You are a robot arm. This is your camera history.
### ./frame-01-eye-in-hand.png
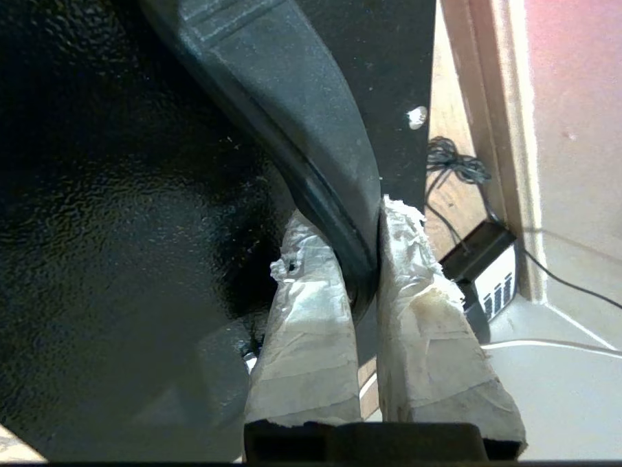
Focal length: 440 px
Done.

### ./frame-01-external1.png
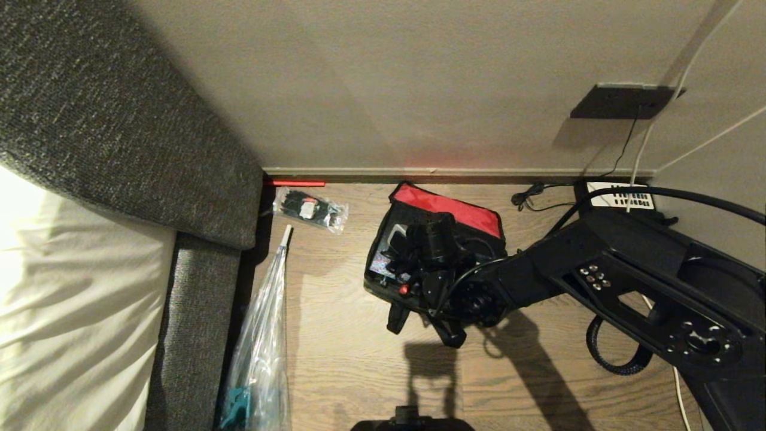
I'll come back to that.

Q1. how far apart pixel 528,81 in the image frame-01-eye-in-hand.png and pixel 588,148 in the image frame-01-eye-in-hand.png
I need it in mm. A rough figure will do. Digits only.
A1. 87

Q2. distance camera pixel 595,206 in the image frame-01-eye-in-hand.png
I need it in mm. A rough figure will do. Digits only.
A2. 462

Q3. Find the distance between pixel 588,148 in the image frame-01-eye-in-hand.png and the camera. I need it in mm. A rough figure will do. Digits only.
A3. 410

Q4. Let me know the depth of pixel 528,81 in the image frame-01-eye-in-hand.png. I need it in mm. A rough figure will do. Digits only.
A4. 404

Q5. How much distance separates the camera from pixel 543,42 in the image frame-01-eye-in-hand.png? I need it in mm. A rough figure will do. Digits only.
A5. 360

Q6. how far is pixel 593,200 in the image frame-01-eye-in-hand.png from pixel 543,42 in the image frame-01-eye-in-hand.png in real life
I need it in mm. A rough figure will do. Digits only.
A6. 190

